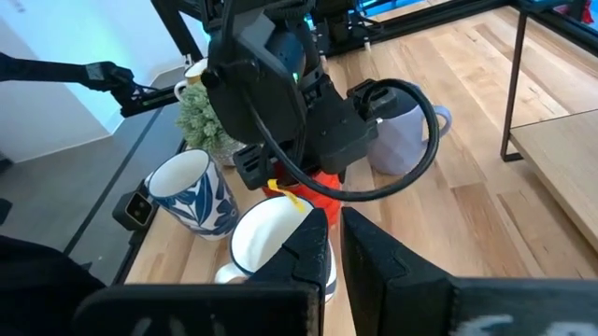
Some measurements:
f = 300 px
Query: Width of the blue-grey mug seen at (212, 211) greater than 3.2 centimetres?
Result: Yep.
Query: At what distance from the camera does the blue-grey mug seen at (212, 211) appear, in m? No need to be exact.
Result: Around 0.38 metres.
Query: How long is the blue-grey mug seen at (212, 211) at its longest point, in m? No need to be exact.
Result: Around 0.13 metres.
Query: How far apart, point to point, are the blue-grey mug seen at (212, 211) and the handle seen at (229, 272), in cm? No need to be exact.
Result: Around 14 centimetres.
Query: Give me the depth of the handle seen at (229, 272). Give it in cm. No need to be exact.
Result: Around 26 centimetres.
